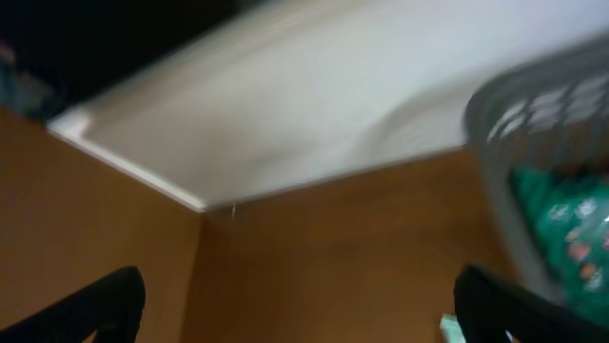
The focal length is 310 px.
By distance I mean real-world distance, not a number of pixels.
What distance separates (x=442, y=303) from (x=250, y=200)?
495 mm

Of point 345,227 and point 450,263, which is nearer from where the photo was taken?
point 450,263

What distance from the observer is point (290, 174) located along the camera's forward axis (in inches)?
28.15

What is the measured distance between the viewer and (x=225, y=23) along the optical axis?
414 millimetres

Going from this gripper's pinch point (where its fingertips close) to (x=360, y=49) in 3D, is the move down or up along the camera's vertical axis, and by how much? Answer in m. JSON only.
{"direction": "up", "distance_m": 0.201}

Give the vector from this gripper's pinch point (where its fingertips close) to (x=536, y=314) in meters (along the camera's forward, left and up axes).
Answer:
(-0.031, -0.049, 0.004)

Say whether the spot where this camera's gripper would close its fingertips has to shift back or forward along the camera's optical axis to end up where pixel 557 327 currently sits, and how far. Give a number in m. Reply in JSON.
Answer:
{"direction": "back", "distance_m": 0.036}

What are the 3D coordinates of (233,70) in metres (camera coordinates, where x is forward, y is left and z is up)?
(0.453, 0.105, 0.149)

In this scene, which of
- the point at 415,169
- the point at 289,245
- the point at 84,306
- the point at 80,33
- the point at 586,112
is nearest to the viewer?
the point at 84,306

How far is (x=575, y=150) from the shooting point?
405 mm

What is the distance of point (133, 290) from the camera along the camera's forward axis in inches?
3.59

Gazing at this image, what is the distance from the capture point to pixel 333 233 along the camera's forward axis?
25.38 inches

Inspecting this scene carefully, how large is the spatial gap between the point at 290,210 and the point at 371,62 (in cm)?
40.2

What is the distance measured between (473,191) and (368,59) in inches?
12.28

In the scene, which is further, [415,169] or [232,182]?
[232,182]

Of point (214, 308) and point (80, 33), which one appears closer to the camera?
point (80, 33)

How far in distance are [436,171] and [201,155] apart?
479 mm

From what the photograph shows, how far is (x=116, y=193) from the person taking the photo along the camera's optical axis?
67.2cm

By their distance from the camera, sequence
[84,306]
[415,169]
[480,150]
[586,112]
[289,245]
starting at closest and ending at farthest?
[84,306], [480,150], [586,112], [415,169], [289,245]

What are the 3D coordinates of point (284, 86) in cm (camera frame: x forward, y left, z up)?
(47.7, 3.3, 13.3)

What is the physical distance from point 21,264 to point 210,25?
0.497 m

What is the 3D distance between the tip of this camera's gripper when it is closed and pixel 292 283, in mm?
573

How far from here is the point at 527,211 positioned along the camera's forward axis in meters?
0.383

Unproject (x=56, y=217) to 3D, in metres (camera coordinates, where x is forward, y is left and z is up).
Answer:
(0.564, 0.459, -0.083)

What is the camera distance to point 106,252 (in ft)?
2.041

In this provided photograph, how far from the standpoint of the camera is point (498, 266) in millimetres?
482

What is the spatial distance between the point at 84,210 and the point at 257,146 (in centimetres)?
36.6
